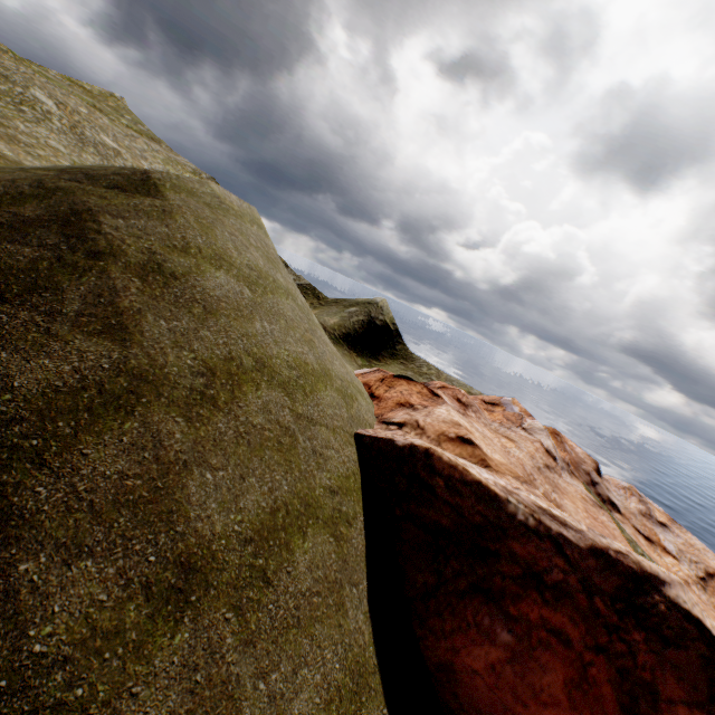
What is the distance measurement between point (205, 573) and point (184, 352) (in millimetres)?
4457

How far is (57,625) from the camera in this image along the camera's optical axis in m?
4.95

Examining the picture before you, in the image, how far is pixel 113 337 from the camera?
23.8ft

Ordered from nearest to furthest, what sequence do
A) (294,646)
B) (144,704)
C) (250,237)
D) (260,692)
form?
1. (144,704)
2. (260,692)
3. (294,646)
4. (250,237)

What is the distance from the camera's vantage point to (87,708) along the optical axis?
4.78 metres

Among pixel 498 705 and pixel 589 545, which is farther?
pixel 589 545

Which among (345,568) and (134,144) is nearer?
(345,568)

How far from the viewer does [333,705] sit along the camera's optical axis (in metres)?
7.19

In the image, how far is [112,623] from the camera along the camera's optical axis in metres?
5.32

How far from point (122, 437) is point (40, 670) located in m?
3.21

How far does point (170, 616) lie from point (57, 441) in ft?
11.1

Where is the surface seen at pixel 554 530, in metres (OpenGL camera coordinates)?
(5.86, -5.13, -10.63)

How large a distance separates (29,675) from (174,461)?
314 cm

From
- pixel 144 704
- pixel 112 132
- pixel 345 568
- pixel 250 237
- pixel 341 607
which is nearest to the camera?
pixel 144 704

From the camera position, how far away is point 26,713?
446cm

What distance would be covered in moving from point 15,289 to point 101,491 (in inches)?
170

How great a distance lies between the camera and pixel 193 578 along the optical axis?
623 centimetres

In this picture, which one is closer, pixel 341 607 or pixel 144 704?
pixel 144 704

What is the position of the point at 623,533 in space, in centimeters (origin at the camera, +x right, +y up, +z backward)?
(1741, -1150, -2336)

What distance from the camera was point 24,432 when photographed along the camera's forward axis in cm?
570

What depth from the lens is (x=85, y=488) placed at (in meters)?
5.80

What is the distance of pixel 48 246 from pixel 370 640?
1169cm

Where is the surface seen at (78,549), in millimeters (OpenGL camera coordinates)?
(-4240, -2914, -5438)
